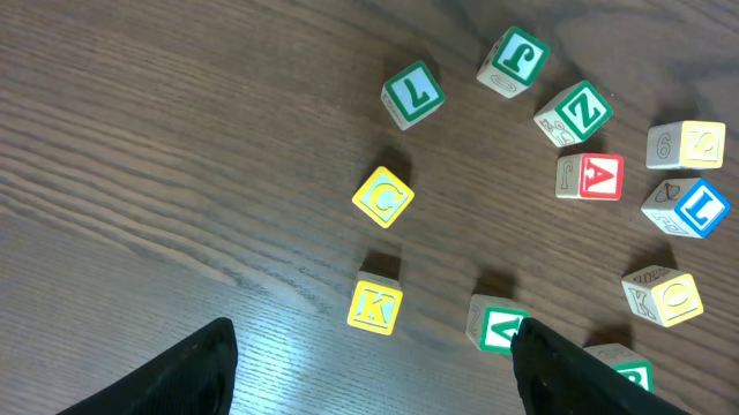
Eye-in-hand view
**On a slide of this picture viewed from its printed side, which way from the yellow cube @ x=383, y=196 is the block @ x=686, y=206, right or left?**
right

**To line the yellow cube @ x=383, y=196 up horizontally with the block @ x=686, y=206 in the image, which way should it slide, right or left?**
right

